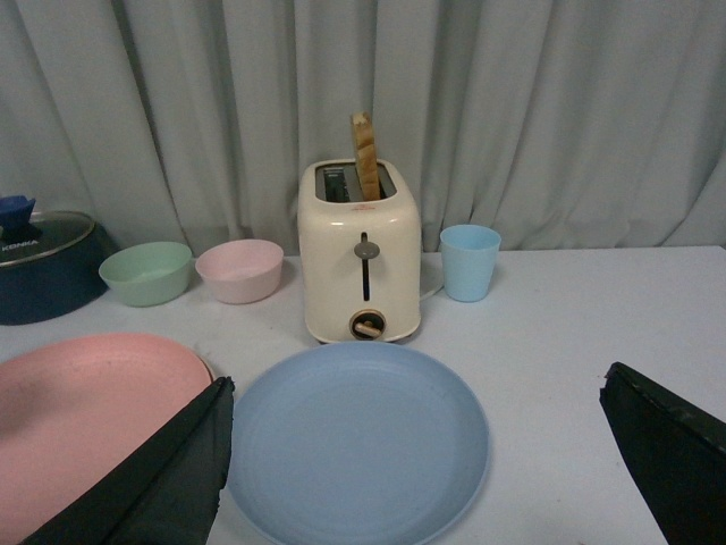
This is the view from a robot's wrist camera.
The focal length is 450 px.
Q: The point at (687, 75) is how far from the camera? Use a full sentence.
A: The distance from the camera to the point at (687, 75) is 56.3 cm.
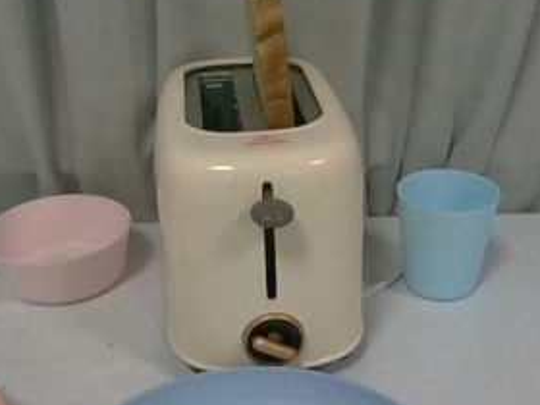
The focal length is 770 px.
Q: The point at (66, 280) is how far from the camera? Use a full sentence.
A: The distance from the camera to the point at (66, 280) is 58.3 cm.
